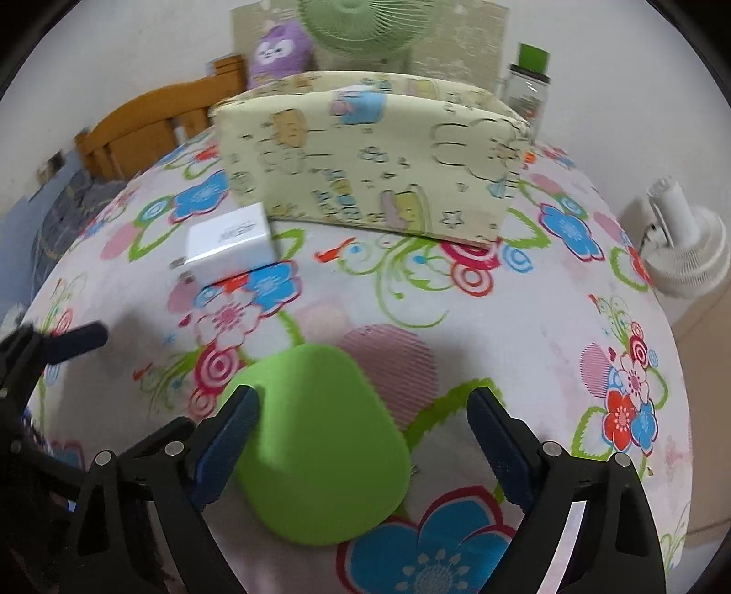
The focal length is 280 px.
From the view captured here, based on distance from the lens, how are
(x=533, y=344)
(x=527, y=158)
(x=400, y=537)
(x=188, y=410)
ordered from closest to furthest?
(x=400, y=537)
(x=188, y=410)
(x=533, y=344)
(x=527, y=158)

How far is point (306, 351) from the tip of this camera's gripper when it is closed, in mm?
34

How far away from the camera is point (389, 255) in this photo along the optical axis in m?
0.181

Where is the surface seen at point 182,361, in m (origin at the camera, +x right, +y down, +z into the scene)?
(-0.103, 0.028, 0.135)

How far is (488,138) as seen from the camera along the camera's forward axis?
0.119 metres

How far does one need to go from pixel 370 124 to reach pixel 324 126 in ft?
0.084

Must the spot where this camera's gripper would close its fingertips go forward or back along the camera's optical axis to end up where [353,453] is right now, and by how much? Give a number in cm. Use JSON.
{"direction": "back", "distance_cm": 2.4}

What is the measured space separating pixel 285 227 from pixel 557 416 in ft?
0.714

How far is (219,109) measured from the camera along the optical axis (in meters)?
0.122

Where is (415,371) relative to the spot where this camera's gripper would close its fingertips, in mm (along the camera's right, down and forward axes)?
(25, -8, 6)

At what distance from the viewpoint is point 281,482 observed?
3.83 inches

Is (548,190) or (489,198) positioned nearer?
(489,198)

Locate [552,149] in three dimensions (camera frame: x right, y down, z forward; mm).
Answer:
(356, -307, 374)

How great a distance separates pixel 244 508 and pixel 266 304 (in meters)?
0.112

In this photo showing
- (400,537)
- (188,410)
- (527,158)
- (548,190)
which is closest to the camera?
(400,537)

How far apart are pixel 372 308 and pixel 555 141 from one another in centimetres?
62.3

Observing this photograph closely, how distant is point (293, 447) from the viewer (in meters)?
0.106

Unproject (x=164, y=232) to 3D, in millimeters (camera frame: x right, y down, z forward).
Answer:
(-185, -74, 206)

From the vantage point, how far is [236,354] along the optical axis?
0.139 m

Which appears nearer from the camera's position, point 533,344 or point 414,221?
point 533,344

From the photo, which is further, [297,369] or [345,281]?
[345,281]

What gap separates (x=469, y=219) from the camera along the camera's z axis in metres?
0.165

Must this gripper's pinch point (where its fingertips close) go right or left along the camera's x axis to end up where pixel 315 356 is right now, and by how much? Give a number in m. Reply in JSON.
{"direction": "left", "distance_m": 0.024}

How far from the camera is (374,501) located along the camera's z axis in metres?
0.094

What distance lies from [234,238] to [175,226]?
4.57 inches

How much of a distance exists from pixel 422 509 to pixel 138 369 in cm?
17.4

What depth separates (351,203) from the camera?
0.174 m
